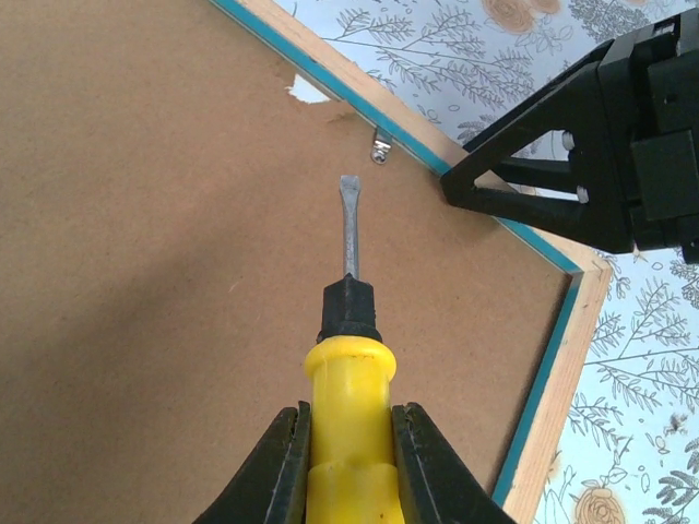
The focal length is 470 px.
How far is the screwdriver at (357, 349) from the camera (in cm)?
9.5
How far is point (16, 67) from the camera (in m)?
0.184
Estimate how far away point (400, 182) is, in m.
0.225
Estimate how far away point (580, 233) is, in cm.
18.0
